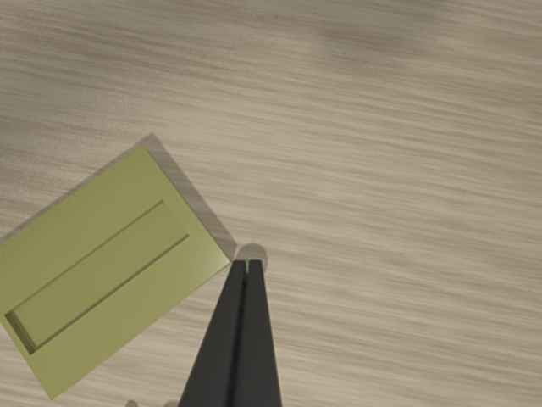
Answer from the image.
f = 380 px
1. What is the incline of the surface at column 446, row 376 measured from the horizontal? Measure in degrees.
0
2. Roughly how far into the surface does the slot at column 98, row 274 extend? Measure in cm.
0.9
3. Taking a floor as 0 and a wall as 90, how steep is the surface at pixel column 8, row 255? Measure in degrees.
0
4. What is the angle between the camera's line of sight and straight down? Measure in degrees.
10
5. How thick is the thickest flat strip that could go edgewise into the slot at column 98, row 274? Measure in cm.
4.2
